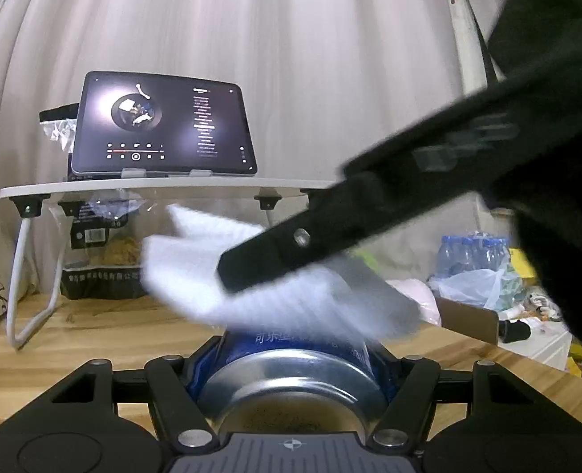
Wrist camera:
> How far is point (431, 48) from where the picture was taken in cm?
97
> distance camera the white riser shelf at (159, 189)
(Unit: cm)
37
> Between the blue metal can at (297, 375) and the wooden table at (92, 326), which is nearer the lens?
blue metal can
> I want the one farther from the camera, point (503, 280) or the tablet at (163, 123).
point (503, 280)
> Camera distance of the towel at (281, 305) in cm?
10
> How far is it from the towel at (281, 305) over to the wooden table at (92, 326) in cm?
47
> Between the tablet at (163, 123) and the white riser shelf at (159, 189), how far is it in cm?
10
